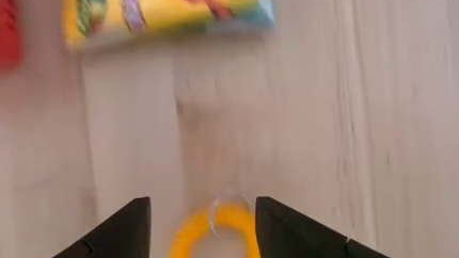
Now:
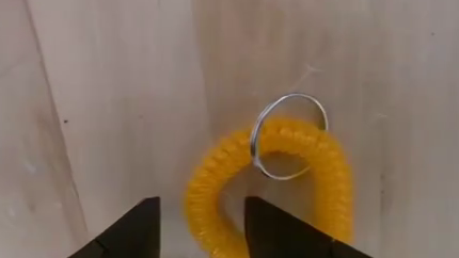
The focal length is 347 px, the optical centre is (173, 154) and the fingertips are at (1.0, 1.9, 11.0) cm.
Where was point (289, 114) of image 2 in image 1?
[231, 202]
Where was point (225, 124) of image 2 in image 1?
[196, 207]
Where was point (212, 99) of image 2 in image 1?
[189, 193]
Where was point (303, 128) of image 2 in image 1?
[238, 211]
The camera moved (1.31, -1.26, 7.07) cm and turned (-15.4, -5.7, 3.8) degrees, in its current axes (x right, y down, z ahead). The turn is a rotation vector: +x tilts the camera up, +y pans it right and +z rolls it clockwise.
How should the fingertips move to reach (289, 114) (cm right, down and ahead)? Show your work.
Same point in image 1: (231, 202)
Lens distortion: small
Corrected for the turn = (231, 202) rotated by (15.4, 5.7, -3.8) degrees = (267, 103)
Disparity in x = 267 - 289 = -22 px
Pixels from centre = 267 - 173 = 94 px
Depth = (focal length * move right - pixels from centre * move ahead) / disparity = (347 * 1.31 - 94 * 7.07) / (-22) = (454.57 - 664.58) / (-22) = -210.01 / (-22) = 9.5 cm
Right of the camera = (x - centre x) * depth / focal length = (289 - 173) * 9.5 / 347 = 3.2 cm
Down from the camera = (y - centre y) * depth / focal length = (114 - 154) * 9.5 / 347 = -1.1 cm
Offset = (right, down, depth) - fingertips = (3.2, -1.1, 9.5) - (1.0, 1.9, 11.0) = (2.2, -3.0, -1.5) cm
Is that point where the fingertips would close? no
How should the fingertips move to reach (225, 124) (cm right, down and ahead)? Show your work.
Same point in image 1: (196, 207)
Lens distortion: small, but the parallax is too slight for a reliable depth
Estimated depth ≈ 9.9 cm
Right of the camera = (x - centre x) * depth / focal length = (225 - 173) * 9.9 / 347 = 1.5 cm
Down from the camera = (y - centre y) * depth / focal length = (124 - 154) * 9.9 / 347 = -0.9 cm
Offset = (right, down, depth) - fingertips = (1.5, -0.9, 9.9) - (1.0, 1.9, 11.0) = (0.5, -2.8, -1.1) cm
Is that point where the fingertips would close? no
